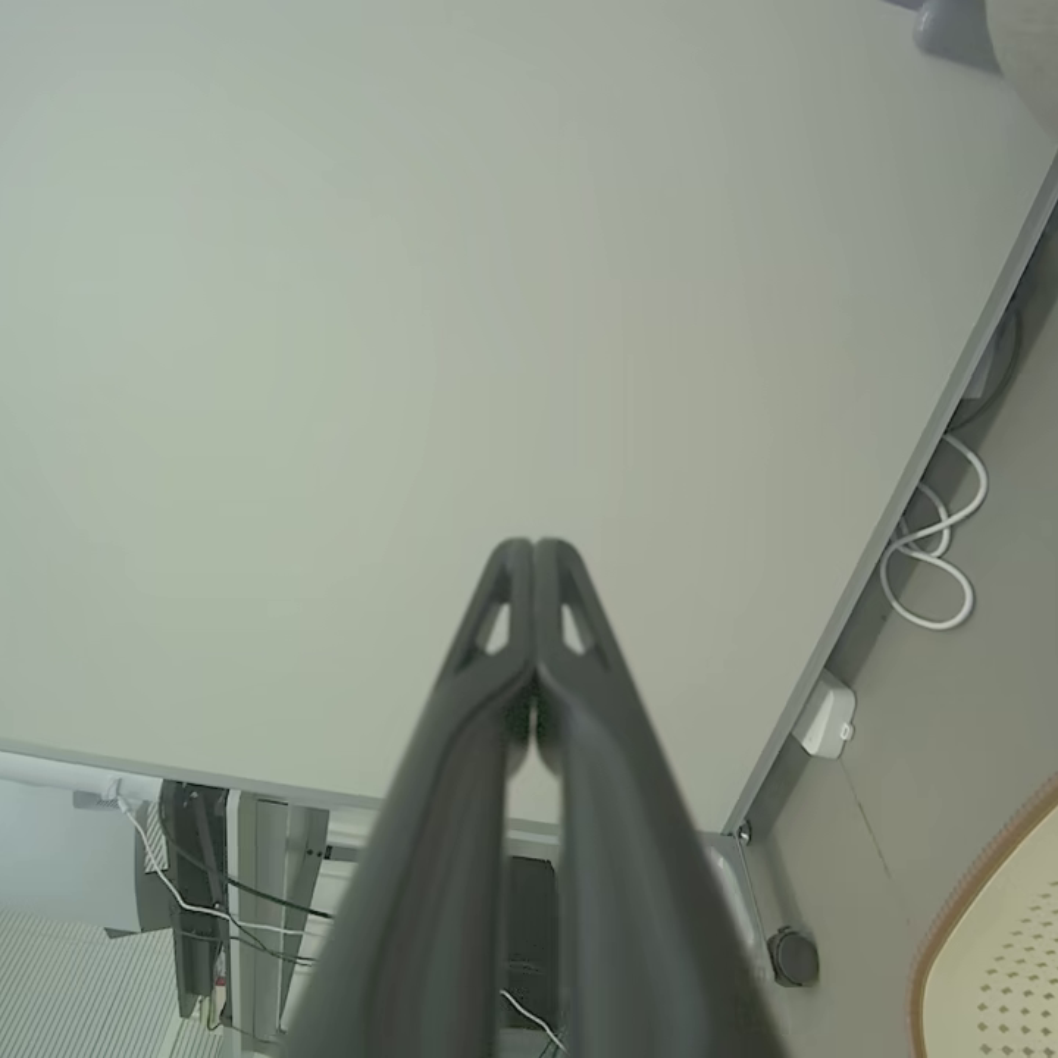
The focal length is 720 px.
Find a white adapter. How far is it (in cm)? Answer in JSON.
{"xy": [823, 729], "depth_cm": 88.2}
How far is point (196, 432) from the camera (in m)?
0.69
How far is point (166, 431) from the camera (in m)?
0.69
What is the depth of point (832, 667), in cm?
90.9
